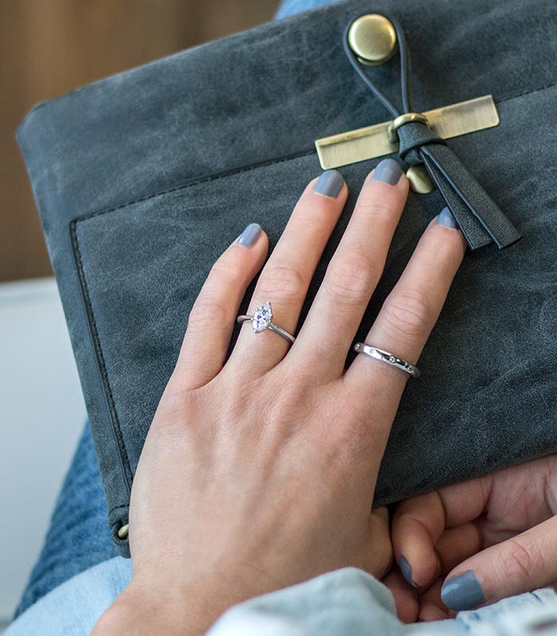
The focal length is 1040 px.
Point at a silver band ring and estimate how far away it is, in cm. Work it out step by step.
Position in the image: (386, 358)
Opposite edges: (355, 344), (418, 372)
Size in pixels = sqrt((418 - 355)^2 + (372 - 344)^2) = 69 px
Real size: about 2.1 cm
Distance from the camera = focal length * real size / size in pixels = 1040 * 2.1 / 69 = 31.7 cm
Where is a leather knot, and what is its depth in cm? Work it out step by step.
Position in the image: (438, 157)
Opposite edges: (348, 24), (500, 248)
Size in pixels = sqrt((500 - 348)^2 + (248 - 24)^2) = 271 px
Real size: about 8.7 cm
Distance from the camera = focal length * real size / size in pixels = 1040 * 8.7 / 271 = 33.4 cm
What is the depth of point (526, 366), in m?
0.325
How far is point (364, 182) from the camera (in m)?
0.343
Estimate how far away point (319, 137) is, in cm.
35.0
